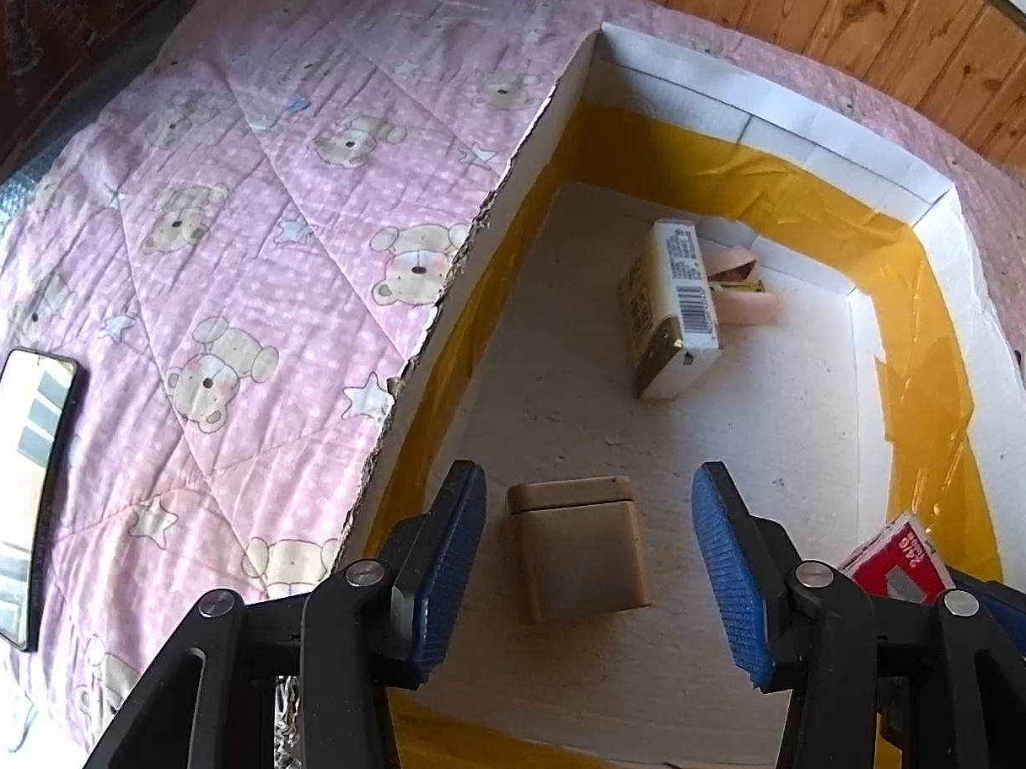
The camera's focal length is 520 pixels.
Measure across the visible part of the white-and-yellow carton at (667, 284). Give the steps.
Physical size ≈ 8.6 cm
Edge pixels: (660, 219), (680, 394)
Apparent size = sqrt((680 - 660)^2 + (394 - 219)^2) = 176 px
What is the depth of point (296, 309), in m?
0.24
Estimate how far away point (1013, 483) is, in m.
0.15
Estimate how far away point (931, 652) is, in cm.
5.7
